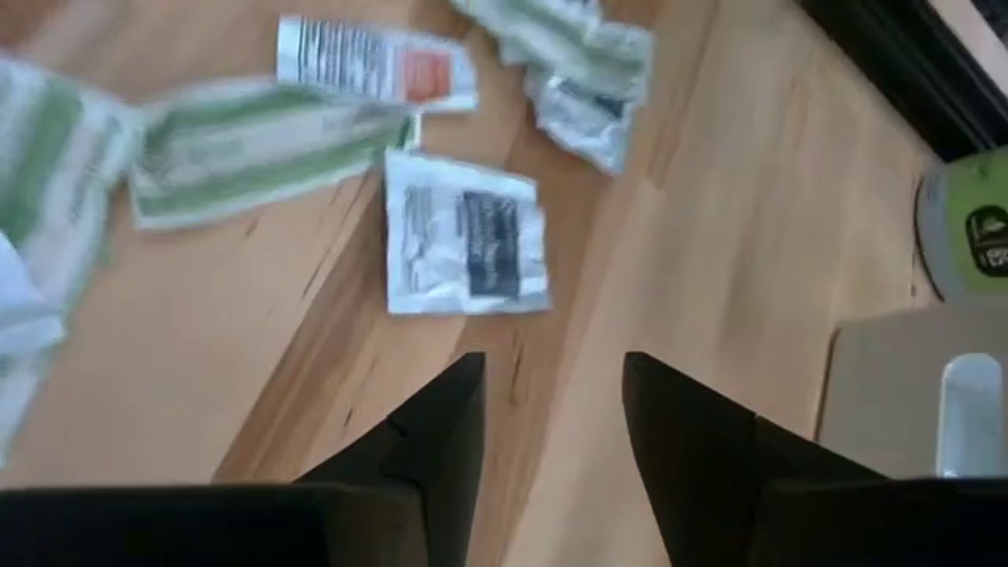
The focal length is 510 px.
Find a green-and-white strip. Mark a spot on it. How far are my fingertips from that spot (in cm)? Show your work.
Where the fingertips would meet: pixel (562, 374), depth: about 10.9 cm
Green-and-white strip: pixel (252, 150), depth: about 14.0 cm
Ahead = object depth - fingertip depth = 14.0 - 10.9 = 3.1 cm
Right of the fingertips: about -8.2 cm
Down from the fingertips: about -5.6 cm
Distance = sqrt(ahead^2 + right^2 + down^2) = sqrt(3.1^2 + (-8.2)^2 + (-5.6)^2) = 10.4 cm
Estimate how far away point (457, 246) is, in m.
0.162
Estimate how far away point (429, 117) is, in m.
0.169
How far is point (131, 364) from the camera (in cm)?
12.2
